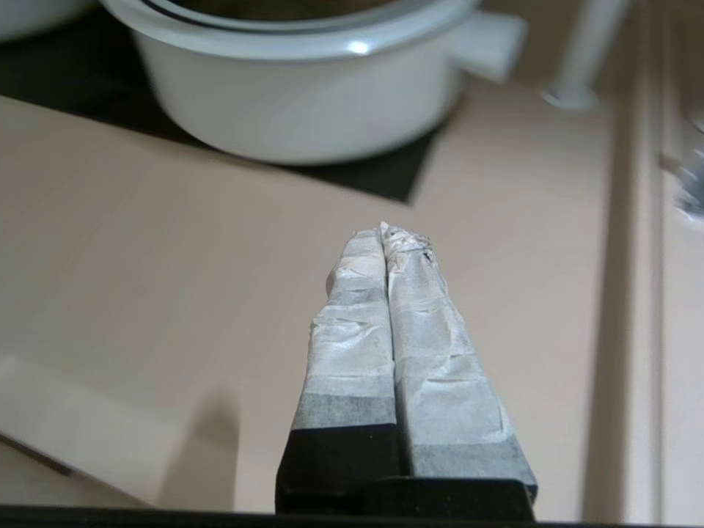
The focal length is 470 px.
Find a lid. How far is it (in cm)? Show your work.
Location: (347, 34)
Edge pixels: (134, 30), (444, 30)
Span in pixels = 444 - 134 = 310 px
Real span ≈ 23.5 cm
Depth = focal length · real span / span in pixels = 470 · 23.5 / 310 = 35.6 cm
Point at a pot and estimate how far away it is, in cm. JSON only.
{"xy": [312, 90], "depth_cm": 35.8}
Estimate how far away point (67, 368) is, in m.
0.32
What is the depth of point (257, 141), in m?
0.40
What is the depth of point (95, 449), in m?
0.29
